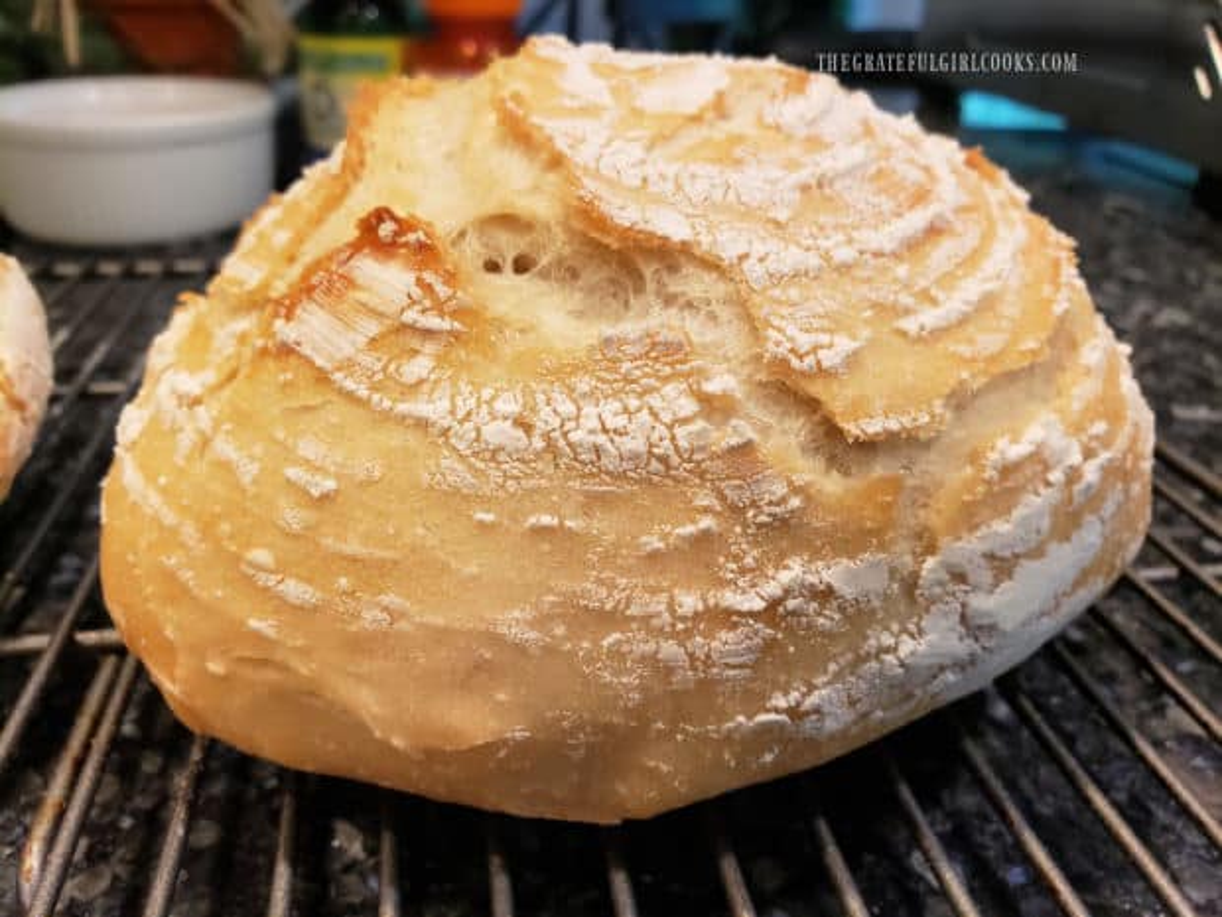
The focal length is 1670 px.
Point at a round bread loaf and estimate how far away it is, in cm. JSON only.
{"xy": [615, 442], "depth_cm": 29.9}
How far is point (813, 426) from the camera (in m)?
0.311
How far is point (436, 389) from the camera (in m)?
0.306
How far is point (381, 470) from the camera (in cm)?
30.1
